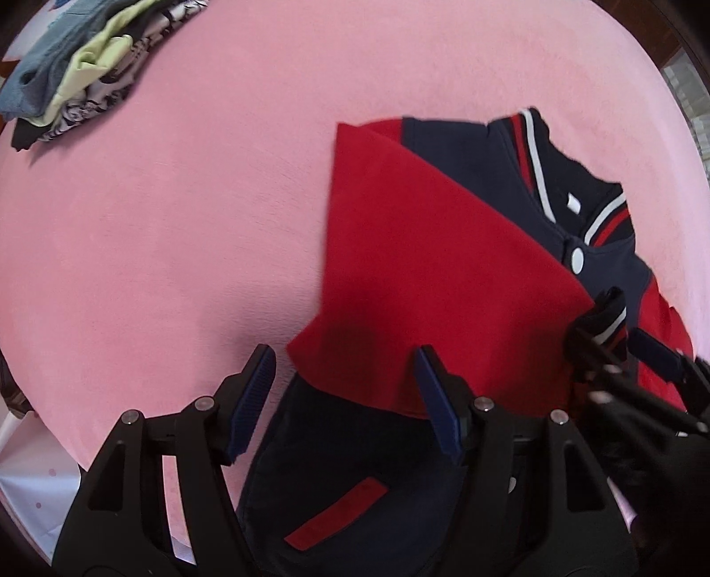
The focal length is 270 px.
Estimate the distance between the camera and the folded red sleeve at 422,275. -> 13.5 cm
Estimate the distance between the camera and the blanket at 155,222. -> 17.4 cm
Estimate the distance between the camera and pixel 487,350. -> 13.2 cm
Estimate the distance between the camera and pixel 183,298. -> 16.7 cm
Estimate the distance between the camera and pixel 424,136. -> 14.9 cm
Estimate the distance between the camera and pixel 212,135. -> 17.8 cm
Tell me how far into the scene pixel 502,320 sits, measured from the camera. -> 13.4 cm
